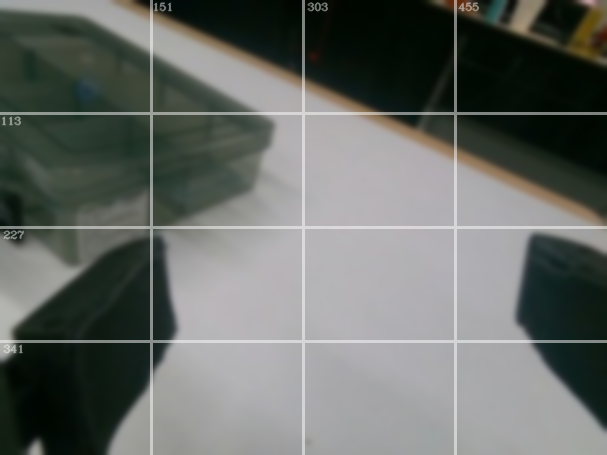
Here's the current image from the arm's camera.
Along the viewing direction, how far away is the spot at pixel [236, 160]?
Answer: 23.5 cm
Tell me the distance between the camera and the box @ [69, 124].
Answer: 19.4 cm
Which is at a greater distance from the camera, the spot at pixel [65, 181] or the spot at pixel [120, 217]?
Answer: The spot at pixel [120, 217]
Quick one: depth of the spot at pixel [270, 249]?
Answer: 23.1 cm
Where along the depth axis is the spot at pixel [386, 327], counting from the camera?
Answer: 20.7 cm
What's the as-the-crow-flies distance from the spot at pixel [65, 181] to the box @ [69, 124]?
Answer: 4.9 cm
